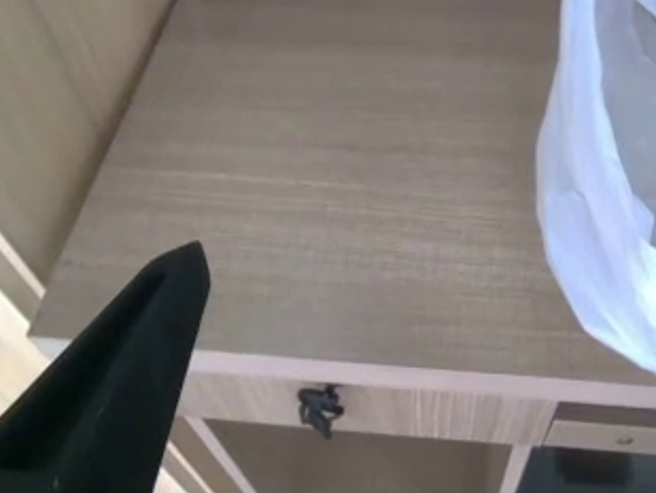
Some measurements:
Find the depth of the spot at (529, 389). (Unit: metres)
Approx. 0.377 m.
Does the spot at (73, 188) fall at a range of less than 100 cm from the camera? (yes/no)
Yes.
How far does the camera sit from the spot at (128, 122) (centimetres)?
Approx. 51.3 cm.
